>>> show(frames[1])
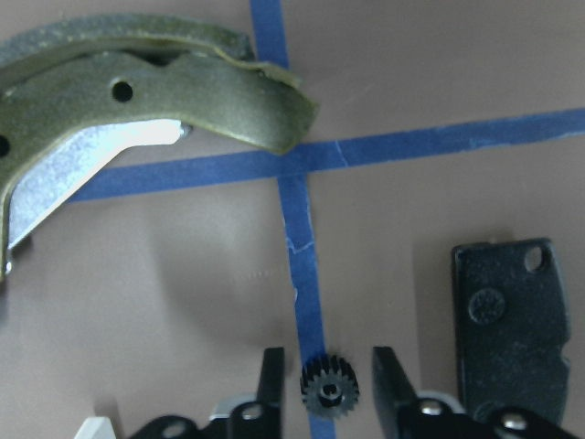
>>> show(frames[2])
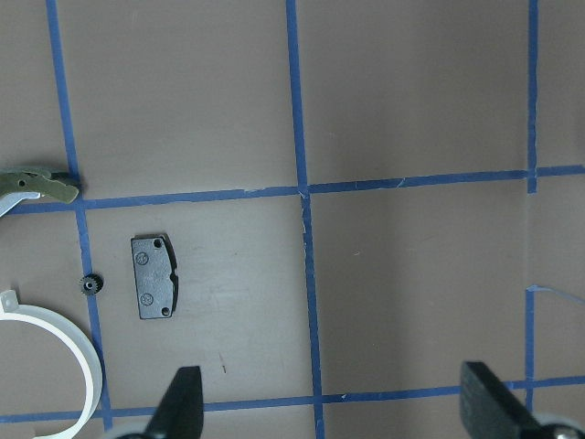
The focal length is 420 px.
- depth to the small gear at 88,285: 18.0 inches
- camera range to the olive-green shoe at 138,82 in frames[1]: 4.9 inches
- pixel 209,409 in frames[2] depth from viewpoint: 19.1 inches
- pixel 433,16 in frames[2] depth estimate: 16.8 inches
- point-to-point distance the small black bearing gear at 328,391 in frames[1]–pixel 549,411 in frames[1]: 3.4 inches
